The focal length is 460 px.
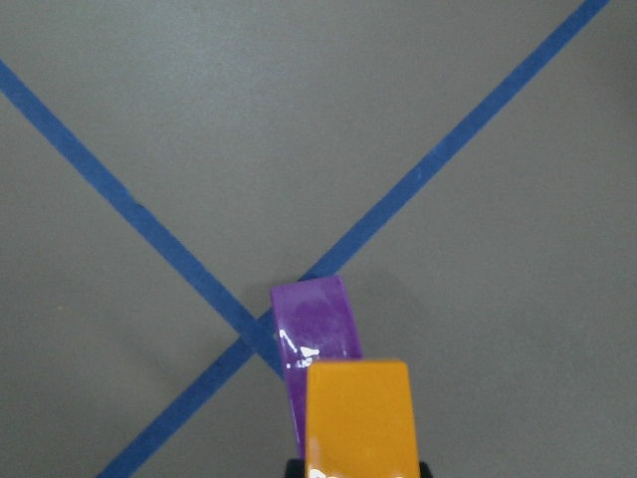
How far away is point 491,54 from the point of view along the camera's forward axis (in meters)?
0.24

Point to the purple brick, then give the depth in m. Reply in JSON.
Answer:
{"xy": [317, 319], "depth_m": 0.183}

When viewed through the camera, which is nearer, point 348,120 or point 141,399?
point 141,399

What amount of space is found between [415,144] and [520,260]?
2.97 inches

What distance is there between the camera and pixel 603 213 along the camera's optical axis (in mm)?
231

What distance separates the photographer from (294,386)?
0.572 ft

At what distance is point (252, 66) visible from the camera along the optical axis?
22.6cm

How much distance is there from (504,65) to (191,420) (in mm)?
230

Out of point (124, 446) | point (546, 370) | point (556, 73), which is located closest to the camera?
point (124, 446)

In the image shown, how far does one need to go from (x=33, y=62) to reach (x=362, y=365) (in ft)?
0.67

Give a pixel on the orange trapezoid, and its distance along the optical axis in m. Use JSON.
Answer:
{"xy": [358, 412], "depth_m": 0.139}

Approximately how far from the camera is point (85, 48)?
220mm

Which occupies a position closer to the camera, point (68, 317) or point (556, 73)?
point (68, 317)

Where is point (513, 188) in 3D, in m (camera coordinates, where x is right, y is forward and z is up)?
(0.096, 0.228, 0.024)

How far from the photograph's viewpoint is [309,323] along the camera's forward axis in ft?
0.60

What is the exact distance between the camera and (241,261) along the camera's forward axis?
20.9 cm

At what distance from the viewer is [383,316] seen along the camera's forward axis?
21.1cm

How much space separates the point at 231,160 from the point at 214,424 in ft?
0.39

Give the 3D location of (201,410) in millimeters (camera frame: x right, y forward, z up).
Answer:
(-50, 196, -74)
